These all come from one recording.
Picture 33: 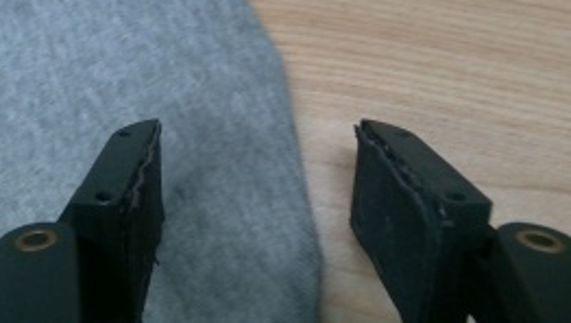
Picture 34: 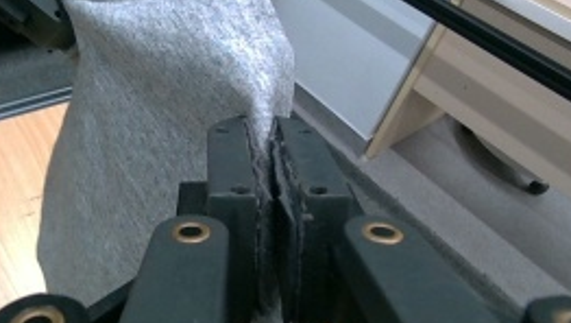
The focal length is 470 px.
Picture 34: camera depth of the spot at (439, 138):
1957 millimeters
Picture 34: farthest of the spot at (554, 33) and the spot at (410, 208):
the spot at (410, 208)
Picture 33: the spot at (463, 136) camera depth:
121 millimeters
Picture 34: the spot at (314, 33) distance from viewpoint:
1688 millimeters
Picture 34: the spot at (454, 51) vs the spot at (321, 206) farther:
the spot at (454, 51)
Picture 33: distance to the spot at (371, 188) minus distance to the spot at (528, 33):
-38 millimeters
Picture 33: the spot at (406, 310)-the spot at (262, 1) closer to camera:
the spot at (406, 310)
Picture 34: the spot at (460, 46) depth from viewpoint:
1406 millimeters
